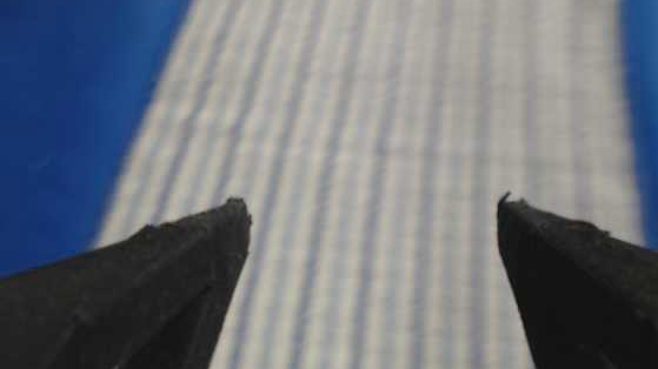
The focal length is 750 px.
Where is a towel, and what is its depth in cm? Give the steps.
Location: (389, 147)
Edge pixels: (117, 186), (635, 186)
Size in the image = 635 - 117 = 518 px
Real size: about 25.8 cm
Depth = focal length * real size / size in the image = 750 * 25.8 / 518 = 37.4 cm
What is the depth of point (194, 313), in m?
0.140
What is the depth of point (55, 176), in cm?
37.3
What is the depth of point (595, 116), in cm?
40.4
